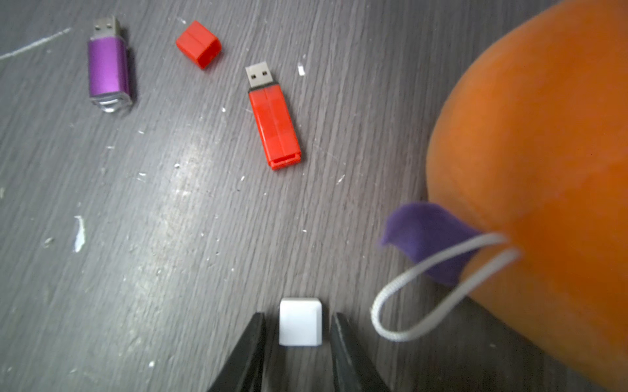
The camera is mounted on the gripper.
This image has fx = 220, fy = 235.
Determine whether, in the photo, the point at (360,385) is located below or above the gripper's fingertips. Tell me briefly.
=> In the photo, the point at (360,385) is below the gripper's fingertips.
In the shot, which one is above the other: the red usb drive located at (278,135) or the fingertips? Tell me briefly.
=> The red usb drive located at (278,135) appears above the fingertips in the shot.
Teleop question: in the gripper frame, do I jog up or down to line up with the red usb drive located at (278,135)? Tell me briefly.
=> The gripper should go up.
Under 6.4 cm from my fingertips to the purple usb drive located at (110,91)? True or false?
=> False
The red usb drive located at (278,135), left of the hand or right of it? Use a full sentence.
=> The red usb drive located at (278,135) is positioned to the gripper's left.
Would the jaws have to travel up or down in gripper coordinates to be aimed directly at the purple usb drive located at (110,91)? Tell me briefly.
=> It's up.
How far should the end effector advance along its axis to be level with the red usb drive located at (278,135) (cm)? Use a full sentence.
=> The remaining forward travel before the fingers are even with the red usb drive located at (278,135) is 4.6 cm.
